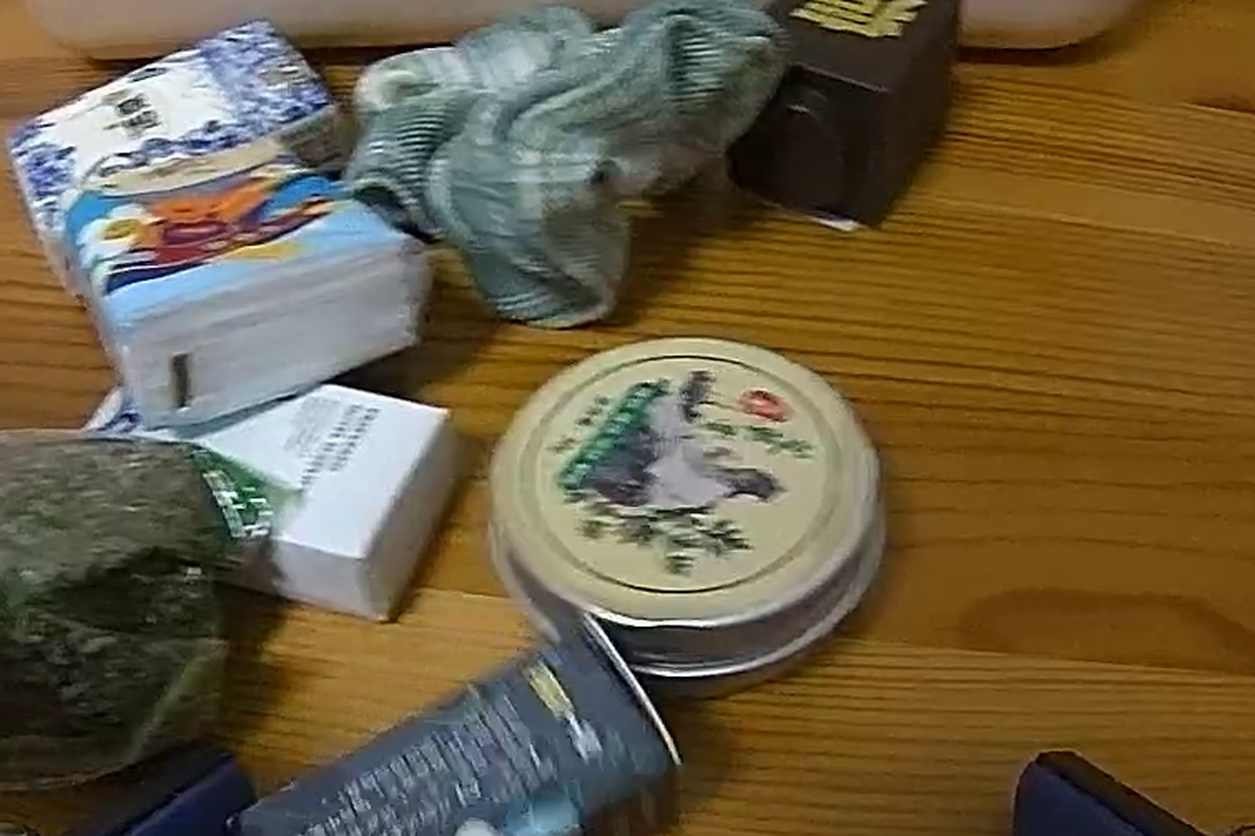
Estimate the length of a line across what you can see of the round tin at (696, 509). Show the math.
Actual span ≈ 5.4 cm
Endpoints: (518, 414), (861, 597)
Apparent span = √((861 - 518)² + (597 - 414)²) = 389 px
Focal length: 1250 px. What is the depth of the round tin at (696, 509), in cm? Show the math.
Depth = focal length × actual span / apparent span = 1250 × 5.4 / 389 = 17.4 cm
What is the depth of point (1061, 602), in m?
0.177
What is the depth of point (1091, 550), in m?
0.182
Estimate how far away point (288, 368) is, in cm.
18.2
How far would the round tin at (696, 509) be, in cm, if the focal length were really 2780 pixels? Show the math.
Depth = focal length × actual span / apparent span = 2780 × 5.4 / 389 = 38.6 cm
